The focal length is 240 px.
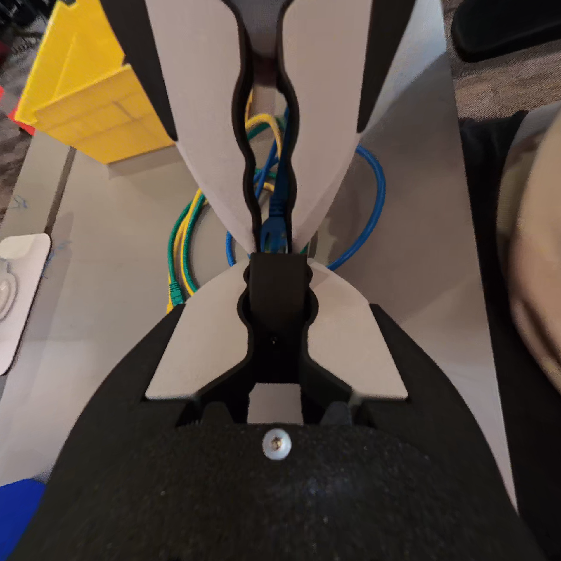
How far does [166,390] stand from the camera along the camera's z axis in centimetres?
6.3

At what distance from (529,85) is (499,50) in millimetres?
1038

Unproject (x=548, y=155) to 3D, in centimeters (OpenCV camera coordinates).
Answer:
(23.3, -10.9, 20.5)

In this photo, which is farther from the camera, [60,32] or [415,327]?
[60,32]

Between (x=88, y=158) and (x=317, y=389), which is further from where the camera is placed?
(x=88, y=158)

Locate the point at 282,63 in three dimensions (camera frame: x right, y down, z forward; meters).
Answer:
(0.001, -0.069, 0.075)

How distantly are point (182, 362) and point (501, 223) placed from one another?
315mm

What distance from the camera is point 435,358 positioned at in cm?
17.5

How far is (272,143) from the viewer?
27.8 cm

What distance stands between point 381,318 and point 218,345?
58mm

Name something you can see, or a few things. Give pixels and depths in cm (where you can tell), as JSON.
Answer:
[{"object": "yellow cord", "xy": [180, 243]}, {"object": "yellow bin", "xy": [91, 106], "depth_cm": 27.5}, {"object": "blue cord", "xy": [380, 197]}, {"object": "small black switch", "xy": [278, 303], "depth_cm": 9.8}, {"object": "grey table", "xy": [106, 303], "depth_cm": 31.0}]

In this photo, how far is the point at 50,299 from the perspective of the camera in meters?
0.35

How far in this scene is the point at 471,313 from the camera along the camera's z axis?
174 millimetres

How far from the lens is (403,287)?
0.19 meters

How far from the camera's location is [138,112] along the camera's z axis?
28.4 cm

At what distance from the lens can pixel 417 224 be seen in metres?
0.20

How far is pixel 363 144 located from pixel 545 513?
0.34 meters

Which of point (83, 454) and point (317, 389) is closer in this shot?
point (83, 454)
